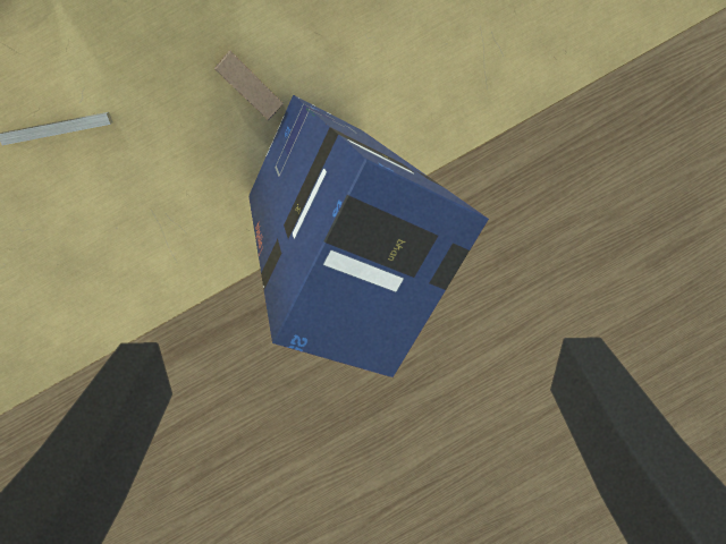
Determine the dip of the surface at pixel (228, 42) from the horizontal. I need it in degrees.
0°
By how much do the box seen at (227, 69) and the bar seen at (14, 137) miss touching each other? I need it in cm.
9 centimeters
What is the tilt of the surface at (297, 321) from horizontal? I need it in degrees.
0°
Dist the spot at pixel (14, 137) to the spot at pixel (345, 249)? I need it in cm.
31 centimeters
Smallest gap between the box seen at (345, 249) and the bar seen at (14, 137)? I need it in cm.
12 centimeters
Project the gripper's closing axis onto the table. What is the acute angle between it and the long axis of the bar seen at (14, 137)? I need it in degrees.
9°
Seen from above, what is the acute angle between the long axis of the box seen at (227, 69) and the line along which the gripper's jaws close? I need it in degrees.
47°
